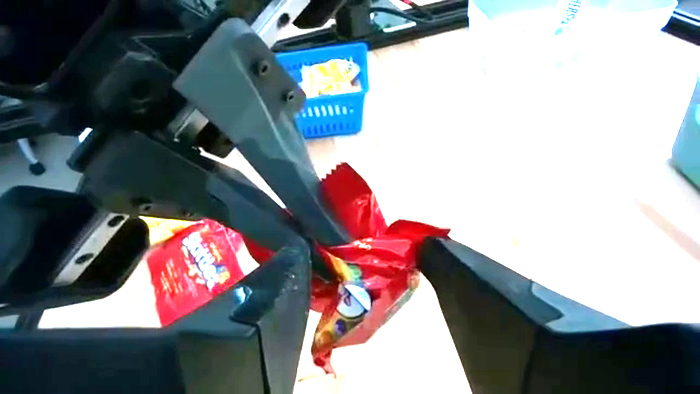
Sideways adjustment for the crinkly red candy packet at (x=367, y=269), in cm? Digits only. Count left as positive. +0.5
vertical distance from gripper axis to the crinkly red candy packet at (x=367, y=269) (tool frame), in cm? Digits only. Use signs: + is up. -0.3
